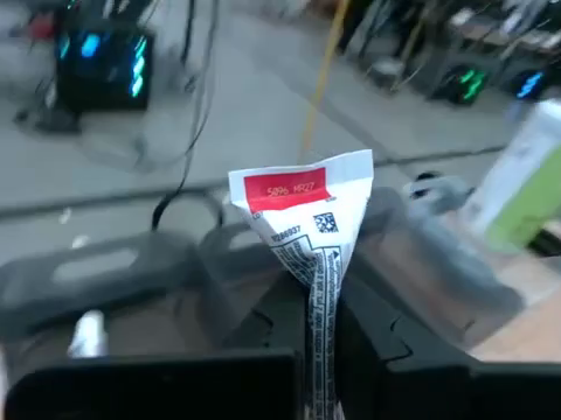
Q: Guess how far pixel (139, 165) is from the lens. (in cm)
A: 203.5 cm
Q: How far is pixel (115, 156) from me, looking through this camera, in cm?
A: 203.5 cm
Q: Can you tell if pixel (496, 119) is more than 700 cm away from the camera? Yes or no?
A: no
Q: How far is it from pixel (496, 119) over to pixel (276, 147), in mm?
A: 3086 mm
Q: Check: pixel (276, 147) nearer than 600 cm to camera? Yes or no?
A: yes
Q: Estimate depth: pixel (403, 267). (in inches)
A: 19.0 in
